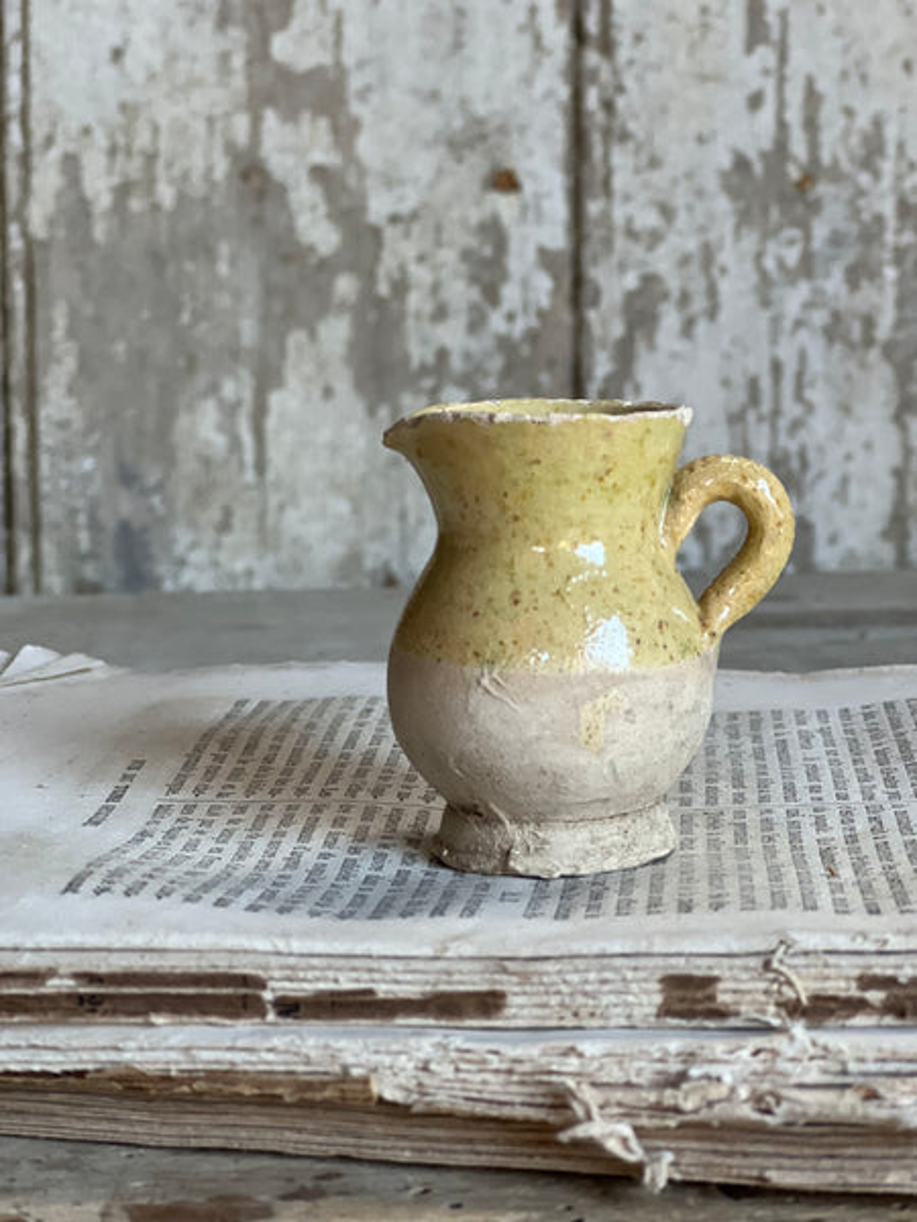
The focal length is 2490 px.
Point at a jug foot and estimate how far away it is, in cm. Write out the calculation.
Location: (553, 842)
Endpoints: (433, 846), (677, 840)
Apparent size = √((677 − 433)² + (846 − 840)²) = 244 px
Physical size ≈ 4.4 cm
Distance = focal length × physical size ÷ apparent size = 2490 × 4.4 ÷ 244 = 44.9 cm
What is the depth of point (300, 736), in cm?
52.7
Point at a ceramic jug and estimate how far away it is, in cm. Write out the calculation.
Location: (565, 624)
Endpoints: (528, 872), (598, 404)
Apparent size = √((598 − 528)² + (872 − 404)²) = 473 px
Physical size ≈ 8.4 cm
Distance = focal length × physical size ÷ apparent size = 2490 × 8.4 ÷ 473 = 44.2 cm
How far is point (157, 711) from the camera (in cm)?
54.7
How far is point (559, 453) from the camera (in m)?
0.43
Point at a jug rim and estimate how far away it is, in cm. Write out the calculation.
Location: (551, 412)
Endpoints: (392, 426), (691, 410)
Apparent size = √((691 − 392)² + (426 − 410)²) = 299 px
Physical size ≈ 5.5 cm
Distance = focal length × physical size ÷ apparent size = 2490 × 5.5 ÷ 299 = 45.8 cm
